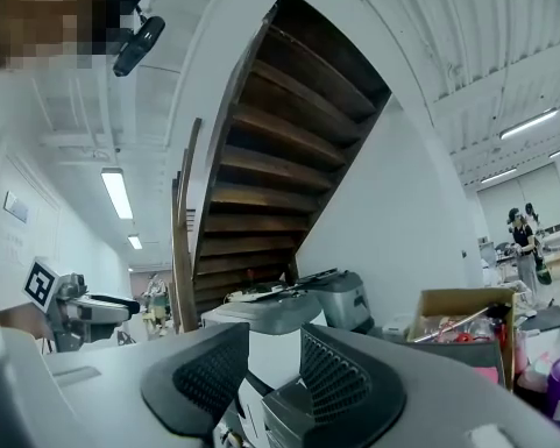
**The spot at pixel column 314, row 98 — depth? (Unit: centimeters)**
Looks like 110.1 centimeters.

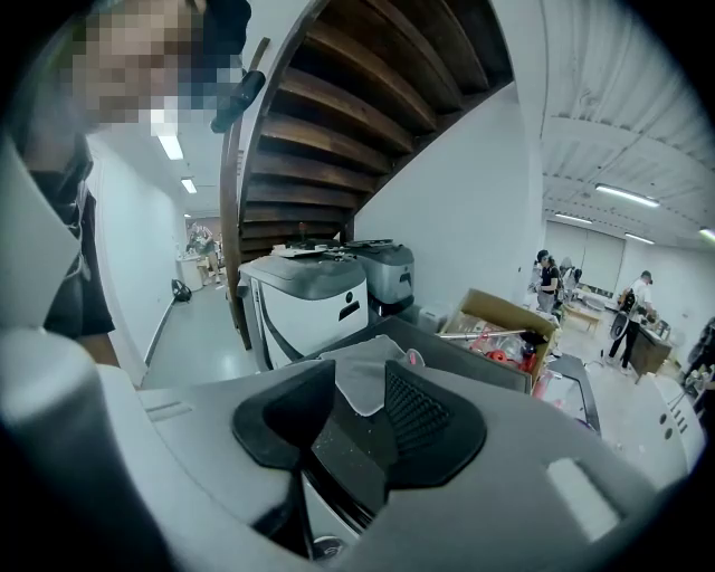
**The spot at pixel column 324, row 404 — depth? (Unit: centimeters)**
Looks like 9.3 centimeters.

